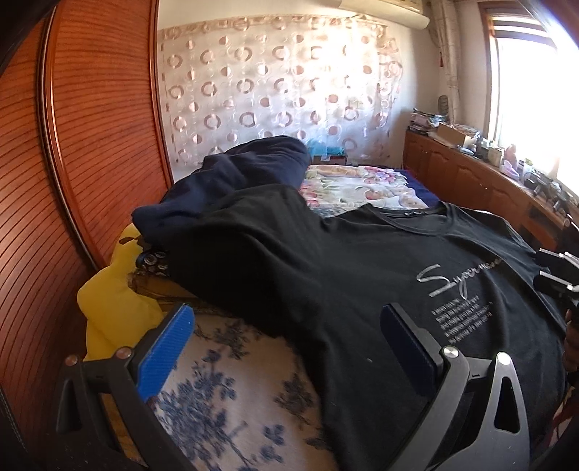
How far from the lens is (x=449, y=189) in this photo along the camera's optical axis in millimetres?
1421

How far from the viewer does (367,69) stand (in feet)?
4.847

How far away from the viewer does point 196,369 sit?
166mm

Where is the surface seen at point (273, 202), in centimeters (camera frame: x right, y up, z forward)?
(-1.5, 4.0, 23.2)

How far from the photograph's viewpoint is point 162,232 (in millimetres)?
205

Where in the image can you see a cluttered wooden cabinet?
(481, 180)

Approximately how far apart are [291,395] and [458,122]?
2399mm

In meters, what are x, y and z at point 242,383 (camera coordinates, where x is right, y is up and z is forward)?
(-0.038, -0.122, 0.159)

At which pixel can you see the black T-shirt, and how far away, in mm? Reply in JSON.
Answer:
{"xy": [344, 261], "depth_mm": 268}

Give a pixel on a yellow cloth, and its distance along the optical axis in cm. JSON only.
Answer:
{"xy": [112, 300], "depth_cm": 26.6}

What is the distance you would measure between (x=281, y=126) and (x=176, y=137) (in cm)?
98.1

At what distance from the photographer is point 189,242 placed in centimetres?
18.4

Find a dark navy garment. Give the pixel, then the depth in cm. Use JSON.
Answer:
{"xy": [238, 170], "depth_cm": 29.2}

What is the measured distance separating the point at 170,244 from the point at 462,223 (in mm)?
491

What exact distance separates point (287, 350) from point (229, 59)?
2.082 metres

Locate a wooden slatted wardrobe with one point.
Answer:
(90, 126)

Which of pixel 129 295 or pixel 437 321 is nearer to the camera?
pixel 437 321

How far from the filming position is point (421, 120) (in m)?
1.617

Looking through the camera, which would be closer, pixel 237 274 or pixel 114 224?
pixel 237 274

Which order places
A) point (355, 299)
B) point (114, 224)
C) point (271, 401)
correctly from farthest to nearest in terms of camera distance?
point (114, 224) > point (355, 299) > point (271, 401)

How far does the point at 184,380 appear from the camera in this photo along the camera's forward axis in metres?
0.155

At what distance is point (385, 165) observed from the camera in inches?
81.34
